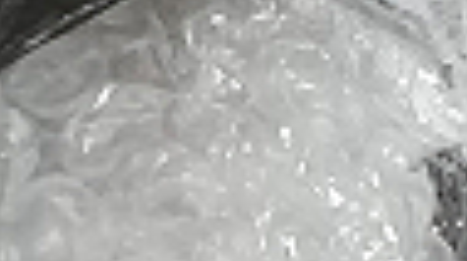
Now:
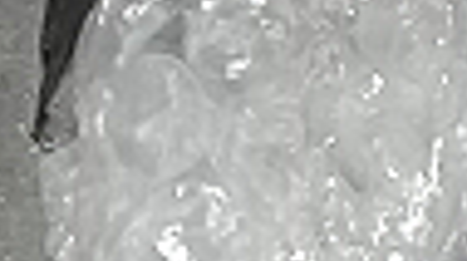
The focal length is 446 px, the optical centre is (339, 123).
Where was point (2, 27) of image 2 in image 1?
out of view
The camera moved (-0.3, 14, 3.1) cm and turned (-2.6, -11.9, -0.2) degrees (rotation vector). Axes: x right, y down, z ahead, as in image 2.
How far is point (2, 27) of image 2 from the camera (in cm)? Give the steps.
In image 1: out of view, so can't triangulate
Estimated depth ≈ 62.0 cm
